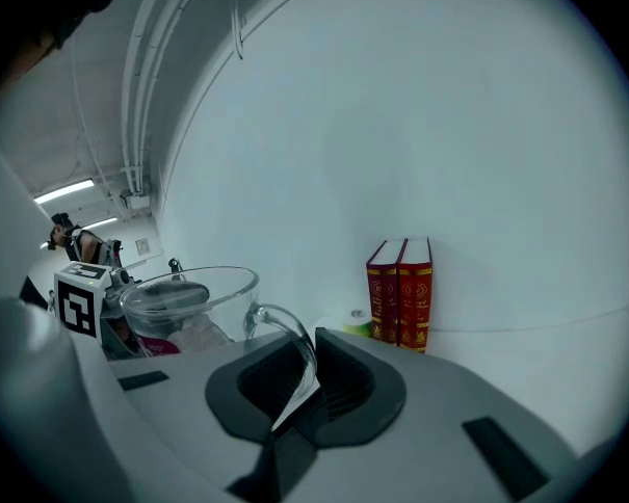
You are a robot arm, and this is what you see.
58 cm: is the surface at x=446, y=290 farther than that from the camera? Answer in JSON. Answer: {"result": false}
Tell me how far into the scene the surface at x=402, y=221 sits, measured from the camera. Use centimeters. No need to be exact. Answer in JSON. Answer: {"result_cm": 34}
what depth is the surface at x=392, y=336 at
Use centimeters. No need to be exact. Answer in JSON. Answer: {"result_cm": 26}
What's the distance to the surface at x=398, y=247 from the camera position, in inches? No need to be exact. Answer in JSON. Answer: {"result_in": 12}
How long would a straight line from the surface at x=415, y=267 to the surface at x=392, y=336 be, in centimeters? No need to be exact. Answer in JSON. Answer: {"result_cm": 14}
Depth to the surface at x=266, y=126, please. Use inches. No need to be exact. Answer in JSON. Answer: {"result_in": 19}
